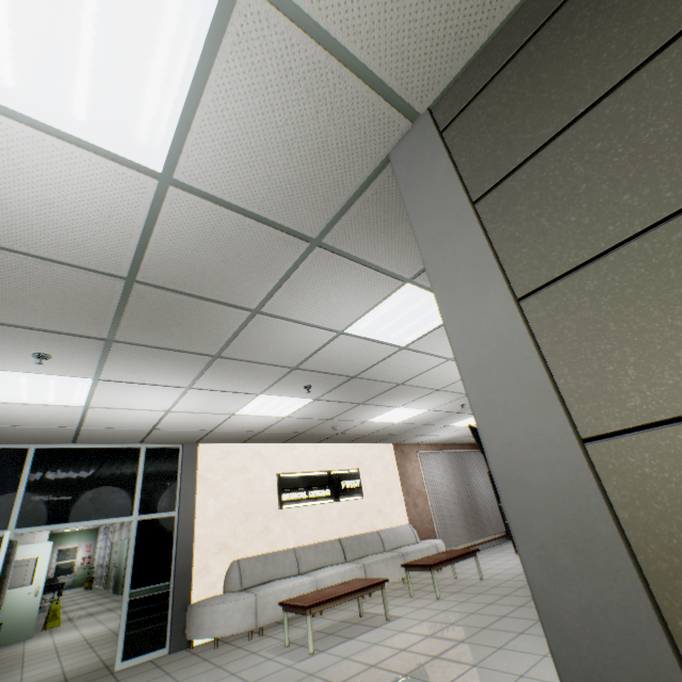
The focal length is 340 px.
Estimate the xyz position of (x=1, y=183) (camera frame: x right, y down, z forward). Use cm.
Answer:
(-176, -82, 177)

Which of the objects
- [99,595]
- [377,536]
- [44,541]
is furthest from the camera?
[99,595]

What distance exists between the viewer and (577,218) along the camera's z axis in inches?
44.1

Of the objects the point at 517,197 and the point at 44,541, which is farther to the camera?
the point at 44,541

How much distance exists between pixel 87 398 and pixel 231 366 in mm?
1962

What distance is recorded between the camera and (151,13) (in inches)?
50.7

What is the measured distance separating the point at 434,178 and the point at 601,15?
73 cm

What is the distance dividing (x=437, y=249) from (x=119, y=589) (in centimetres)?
1917

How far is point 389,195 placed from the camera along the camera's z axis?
2.20m

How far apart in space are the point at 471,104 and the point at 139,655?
7916mm

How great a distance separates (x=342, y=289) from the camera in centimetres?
303

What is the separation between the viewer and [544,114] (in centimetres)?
127

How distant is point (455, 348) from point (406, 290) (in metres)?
1.90

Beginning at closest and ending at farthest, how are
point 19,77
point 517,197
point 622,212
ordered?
point 622,212, point 517,197, point 19,77

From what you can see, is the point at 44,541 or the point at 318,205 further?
the point at 44,541

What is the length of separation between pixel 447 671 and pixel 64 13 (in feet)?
17.8

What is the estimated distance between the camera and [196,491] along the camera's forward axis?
6.65 metres

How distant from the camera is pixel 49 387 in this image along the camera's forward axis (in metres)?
3.88

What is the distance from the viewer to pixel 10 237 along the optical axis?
2.06 meters

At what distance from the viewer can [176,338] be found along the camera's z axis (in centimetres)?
335

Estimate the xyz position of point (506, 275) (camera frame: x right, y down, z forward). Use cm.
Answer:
(62, -25, 128)

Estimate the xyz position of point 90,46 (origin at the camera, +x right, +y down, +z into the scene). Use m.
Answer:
(-0.99, -1.16, 1.34)

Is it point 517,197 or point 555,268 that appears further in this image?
point 517,197
